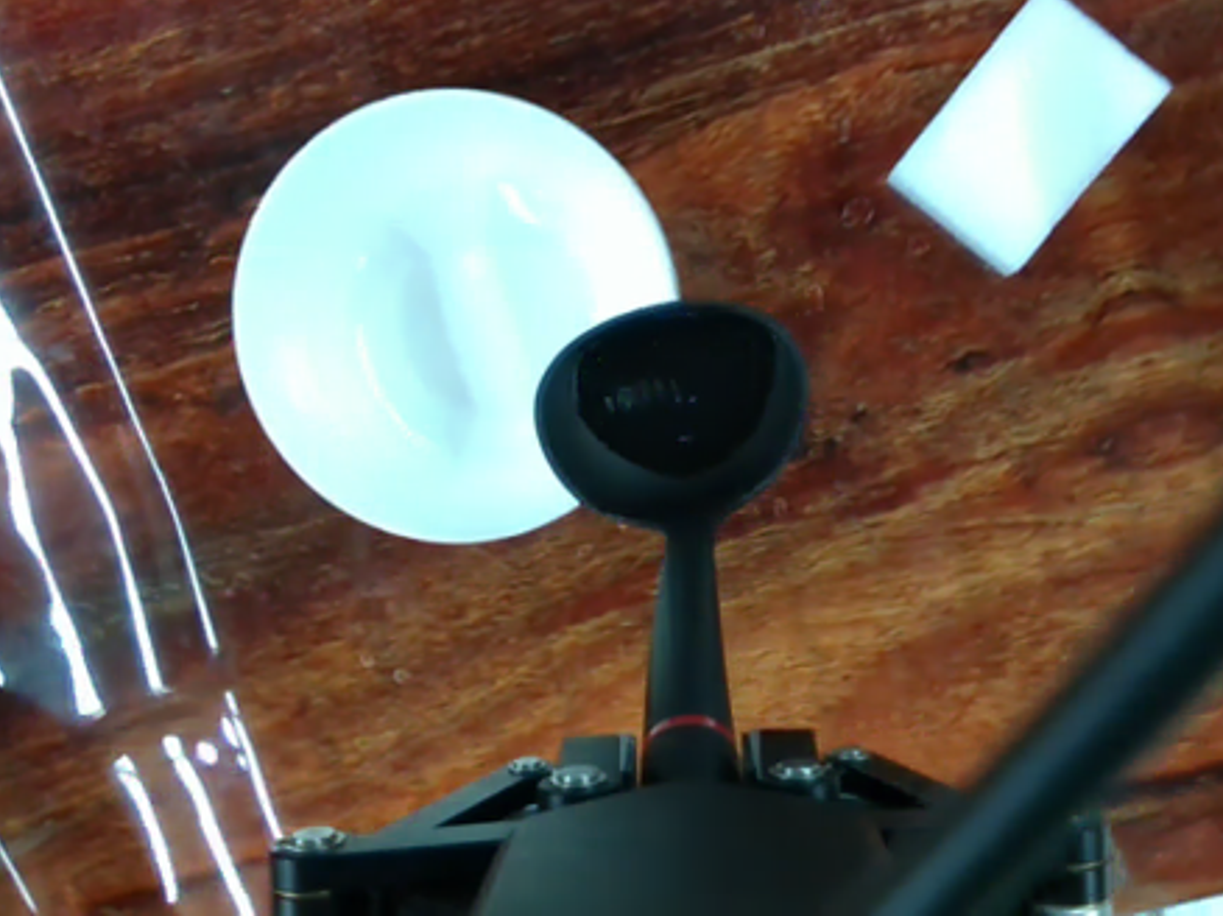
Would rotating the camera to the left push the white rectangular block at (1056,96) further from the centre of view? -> Yes
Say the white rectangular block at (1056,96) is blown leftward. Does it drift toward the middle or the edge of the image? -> The middle
